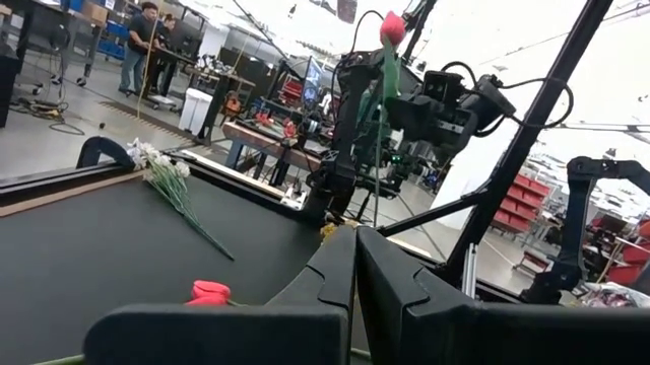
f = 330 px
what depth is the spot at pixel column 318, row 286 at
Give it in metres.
0.066 m

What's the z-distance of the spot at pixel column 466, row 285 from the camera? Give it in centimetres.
71.7 cm

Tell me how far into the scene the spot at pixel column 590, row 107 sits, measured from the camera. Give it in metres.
4.034 m

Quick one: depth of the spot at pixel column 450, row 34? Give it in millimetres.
4025 mm

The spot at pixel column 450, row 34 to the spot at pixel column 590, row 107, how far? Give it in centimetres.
196.2 cm

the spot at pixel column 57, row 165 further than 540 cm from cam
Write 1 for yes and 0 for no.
0

